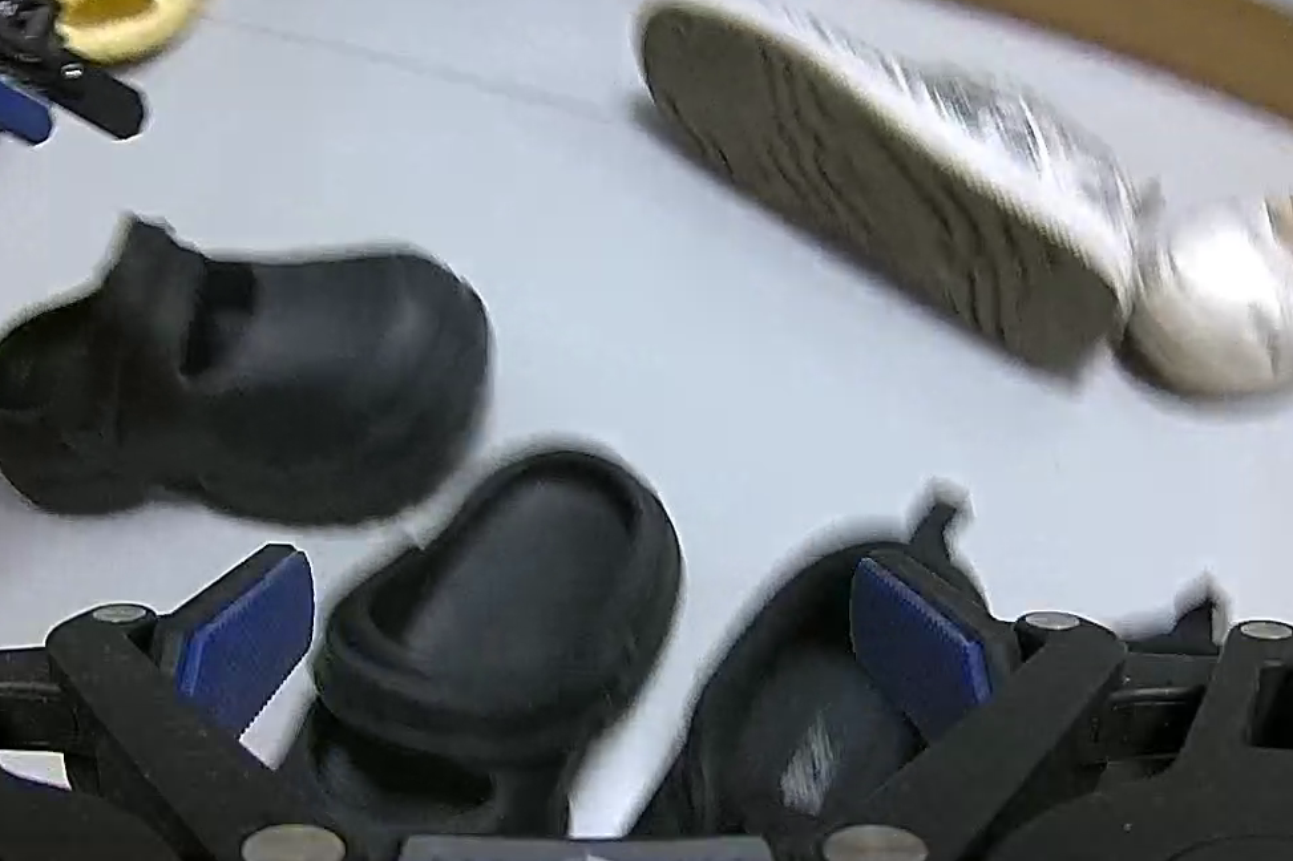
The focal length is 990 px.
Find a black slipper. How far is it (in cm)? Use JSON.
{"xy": [493, 645], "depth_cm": 34.0}
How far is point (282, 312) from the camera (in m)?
0.395
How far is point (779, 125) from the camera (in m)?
0.477
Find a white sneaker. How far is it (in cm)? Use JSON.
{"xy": [988, 206], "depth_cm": 40.9}
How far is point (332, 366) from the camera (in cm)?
38.5
